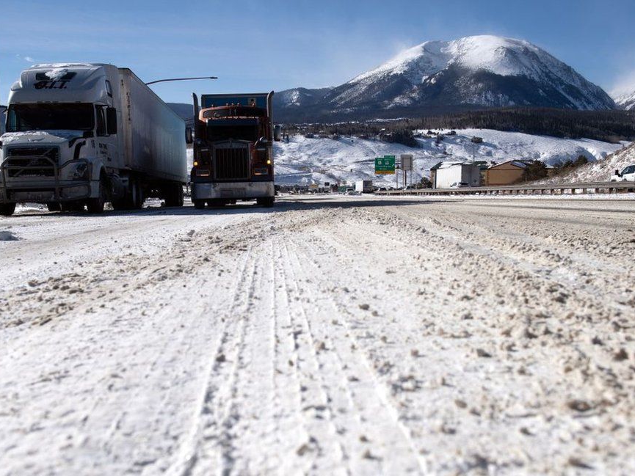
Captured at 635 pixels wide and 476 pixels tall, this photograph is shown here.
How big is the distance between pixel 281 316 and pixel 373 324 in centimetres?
49

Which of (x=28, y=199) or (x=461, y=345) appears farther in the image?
(x=28, y=199)

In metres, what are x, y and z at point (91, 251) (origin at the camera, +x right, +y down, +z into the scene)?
(-2.42, 0.15, 5.63)

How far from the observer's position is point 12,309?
292 cm

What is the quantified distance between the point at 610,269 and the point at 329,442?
3.03 m

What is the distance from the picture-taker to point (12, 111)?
48.7 feet

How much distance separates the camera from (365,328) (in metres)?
2.36

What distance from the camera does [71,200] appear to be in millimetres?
14506

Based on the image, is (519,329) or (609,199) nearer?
(519,329)

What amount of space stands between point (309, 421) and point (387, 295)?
63.1 inches

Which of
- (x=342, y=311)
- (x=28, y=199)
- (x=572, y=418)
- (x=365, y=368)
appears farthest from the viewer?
(x=28, y=199)

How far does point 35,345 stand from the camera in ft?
7.31

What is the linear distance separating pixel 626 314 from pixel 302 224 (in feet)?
22.5

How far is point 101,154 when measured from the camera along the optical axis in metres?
15.8

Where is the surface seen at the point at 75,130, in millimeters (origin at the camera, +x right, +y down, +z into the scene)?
(-6926, -3087, 15074)

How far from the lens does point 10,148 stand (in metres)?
14.4

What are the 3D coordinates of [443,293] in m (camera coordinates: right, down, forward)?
(0.73, 0.32, 3.00)

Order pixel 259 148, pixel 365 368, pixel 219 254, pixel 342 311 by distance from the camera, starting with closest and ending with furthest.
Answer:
pixel 365 368
pixel 342 311
pixel 219 254
pixel 259 148

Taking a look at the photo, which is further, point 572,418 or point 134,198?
point 134,198

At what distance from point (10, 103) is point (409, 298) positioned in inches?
607

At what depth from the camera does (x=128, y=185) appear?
1792cm

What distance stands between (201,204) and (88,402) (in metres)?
17.6

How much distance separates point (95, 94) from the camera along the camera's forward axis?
1528 cm
